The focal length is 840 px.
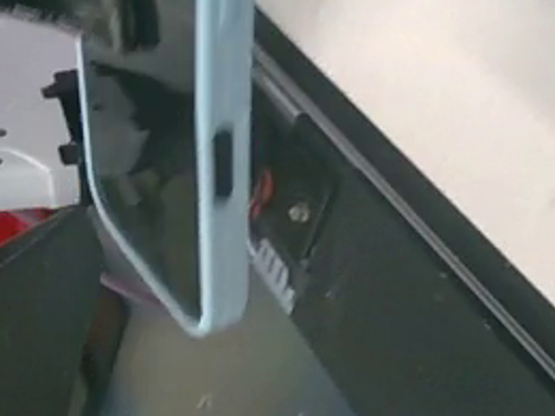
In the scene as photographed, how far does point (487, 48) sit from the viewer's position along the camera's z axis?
42.6cm

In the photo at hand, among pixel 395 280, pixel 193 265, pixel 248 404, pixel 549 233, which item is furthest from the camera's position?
pixel 248 404

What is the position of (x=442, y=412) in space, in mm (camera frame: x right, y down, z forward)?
(94, 115, 478)

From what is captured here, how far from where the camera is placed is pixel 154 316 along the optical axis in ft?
2.606

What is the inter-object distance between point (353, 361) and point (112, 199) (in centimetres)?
33.8

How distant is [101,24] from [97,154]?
0.173 ft

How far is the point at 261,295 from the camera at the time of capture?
63.5 cm

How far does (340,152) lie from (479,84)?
12.9 cm

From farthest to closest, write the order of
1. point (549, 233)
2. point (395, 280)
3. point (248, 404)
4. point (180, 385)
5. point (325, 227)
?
point (180, 385) → point (248, 404) → point (325, 227) → point (395, 280) → point (549, 233)

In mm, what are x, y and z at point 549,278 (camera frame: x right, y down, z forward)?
(135, 35, 409)

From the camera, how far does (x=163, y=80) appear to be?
0.189 meters

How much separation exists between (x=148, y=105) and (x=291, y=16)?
1.285 feet

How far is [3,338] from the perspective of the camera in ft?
0.365

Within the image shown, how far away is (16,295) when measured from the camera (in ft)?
0.375

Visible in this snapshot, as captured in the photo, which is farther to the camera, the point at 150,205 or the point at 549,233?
the point at 549,233

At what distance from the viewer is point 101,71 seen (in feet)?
0.722

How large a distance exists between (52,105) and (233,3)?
38.1cm

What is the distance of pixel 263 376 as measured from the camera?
2.101ft

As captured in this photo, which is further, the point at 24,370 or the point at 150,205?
the point at 150,205

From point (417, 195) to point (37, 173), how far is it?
222mm

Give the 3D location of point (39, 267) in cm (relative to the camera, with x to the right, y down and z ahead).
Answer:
(-3.4, 0.8, 12.3)

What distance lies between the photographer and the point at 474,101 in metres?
0.438
